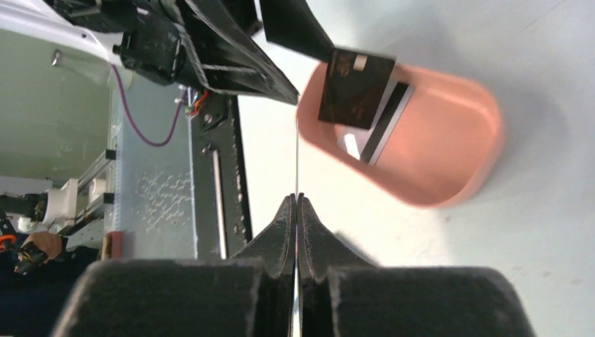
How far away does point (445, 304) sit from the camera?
31 millimetres

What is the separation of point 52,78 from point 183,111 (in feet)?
3.937

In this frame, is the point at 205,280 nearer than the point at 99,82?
Yes

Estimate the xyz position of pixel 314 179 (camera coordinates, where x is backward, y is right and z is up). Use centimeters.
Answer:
(-35.3, 1.7, -1.2)

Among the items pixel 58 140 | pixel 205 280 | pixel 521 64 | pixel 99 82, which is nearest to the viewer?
pixel 205 280

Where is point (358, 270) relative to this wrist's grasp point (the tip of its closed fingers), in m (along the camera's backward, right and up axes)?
(0.117, 0.008, 0.006)

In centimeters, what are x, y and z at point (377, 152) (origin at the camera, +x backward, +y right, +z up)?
(-29.9, 7.6, 1.6)

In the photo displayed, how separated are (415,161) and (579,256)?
128 mm

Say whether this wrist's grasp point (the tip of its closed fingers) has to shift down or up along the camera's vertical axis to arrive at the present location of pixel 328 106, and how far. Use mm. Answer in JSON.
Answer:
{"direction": "up", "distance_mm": 74}

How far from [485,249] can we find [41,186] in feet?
7.710

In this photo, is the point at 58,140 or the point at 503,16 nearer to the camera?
the point at 503,16

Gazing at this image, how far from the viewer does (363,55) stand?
0.246 m

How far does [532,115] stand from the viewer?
22.3 cm

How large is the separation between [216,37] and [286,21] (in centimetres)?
6.5

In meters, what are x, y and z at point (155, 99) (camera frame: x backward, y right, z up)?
(-0.692, -0.333, 0.159)

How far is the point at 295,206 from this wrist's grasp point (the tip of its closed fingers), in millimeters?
24

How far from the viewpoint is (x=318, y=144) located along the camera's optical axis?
32.8cm

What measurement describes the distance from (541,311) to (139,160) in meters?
0.745

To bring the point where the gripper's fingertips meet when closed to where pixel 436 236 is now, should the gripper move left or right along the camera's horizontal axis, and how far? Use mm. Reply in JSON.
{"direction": "right", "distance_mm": 117}

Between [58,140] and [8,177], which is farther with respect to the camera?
[8,177]

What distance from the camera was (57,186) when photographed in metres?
1.879

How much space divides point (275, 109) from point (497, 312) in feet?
1.317

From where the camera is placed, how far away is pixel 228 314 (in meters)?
0.030

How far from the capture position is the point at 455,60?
0.265m

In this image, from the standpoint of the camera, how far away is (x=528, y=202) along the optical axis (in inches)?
8.56

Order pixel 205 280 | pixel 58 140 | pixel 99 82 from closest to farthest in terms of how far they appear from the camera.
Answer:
pixel 205 280 → pixel 99 82 → pixel 58 140

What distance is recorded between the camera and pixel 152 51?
0.422m
